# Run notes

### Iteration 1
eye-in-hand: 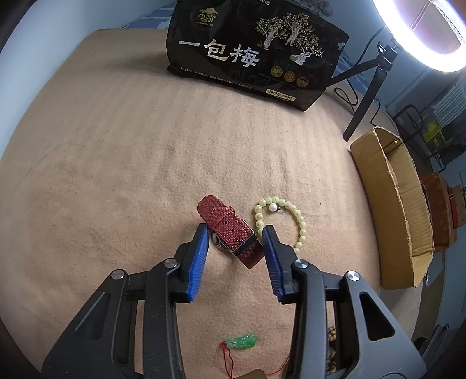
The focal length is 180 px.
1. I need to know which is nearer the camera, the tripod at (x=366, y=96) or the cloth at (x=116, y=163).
cloth
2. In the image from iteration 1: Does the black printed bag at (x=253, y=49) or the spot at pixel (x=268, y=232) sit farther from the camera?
black printed bag at (x=253, y=49)

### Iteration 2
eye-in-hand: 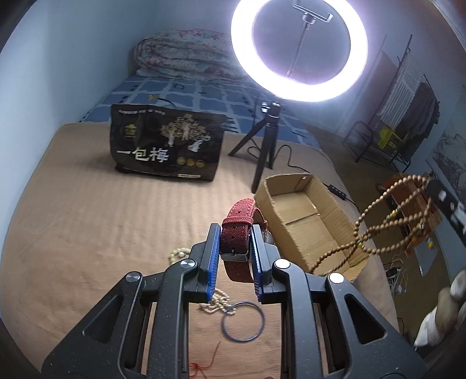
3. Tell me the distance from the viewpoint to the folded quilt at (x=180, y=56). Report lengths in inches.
31.2
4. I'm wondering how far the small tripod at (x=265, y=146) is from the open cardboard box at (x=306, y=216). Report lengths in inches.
7.5
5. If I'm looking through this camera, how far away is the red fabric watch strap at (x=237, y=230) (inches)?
4.3
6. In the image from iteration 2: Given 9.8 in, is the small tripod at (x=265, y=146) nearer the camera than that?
no

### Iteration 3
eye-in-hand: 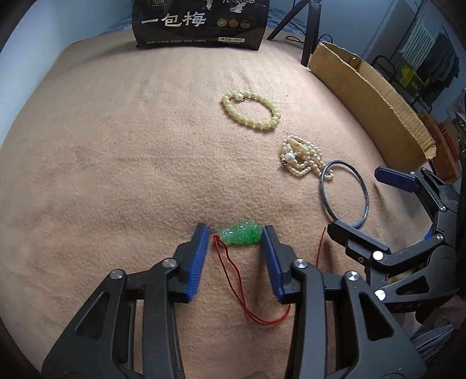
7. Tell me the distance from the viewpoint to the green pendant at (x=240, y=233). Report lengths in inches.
4.7
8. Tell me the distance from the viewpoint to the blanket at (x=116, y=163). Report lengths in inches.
5.0

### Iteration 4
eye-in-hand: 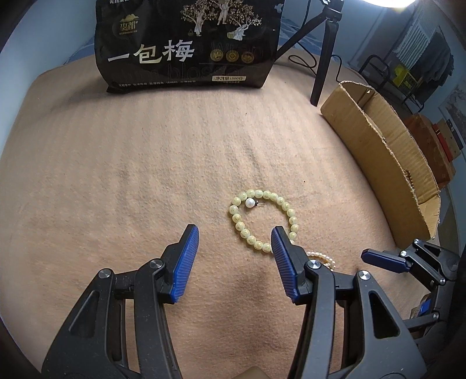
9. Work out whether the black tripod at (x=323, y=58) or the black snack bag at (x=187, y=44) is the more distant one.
black tripod

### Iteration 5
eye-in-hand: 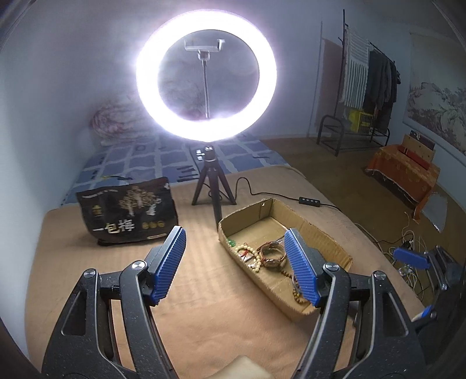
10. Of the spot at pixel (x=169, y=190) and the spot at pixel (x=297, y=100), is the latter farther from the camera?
yes
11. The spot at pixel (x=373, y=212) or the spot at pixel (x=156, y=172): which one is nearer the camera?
spot at pixel (x=156, y=172)
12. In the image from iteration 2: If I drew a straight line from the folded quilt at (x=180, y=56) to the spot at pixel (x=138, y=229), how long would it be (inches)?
37.8
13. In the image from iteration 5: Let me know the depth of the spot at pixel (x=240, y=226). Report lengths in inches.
16.8
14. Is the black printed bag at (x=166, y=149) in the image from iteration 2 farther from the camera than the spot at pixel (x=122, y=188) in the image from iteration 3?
yes
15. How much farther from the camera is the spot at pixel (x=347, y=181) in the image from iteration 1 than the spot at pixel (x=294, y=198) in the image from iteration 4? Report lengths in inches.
2.3
